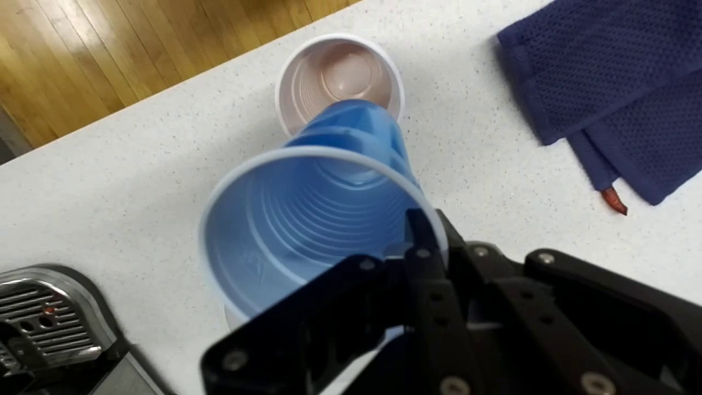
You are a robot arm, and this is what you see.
Which of these is closer to the viewer: point (386, 44) or point (262, 254)?
point (262, 254)

How far into the scene is point (349, 22), counting from the camera, in cm?
38.8 cm

What is the true 3D distance from point (564, 147) to point (349, 22), in cm?
25.6 cm

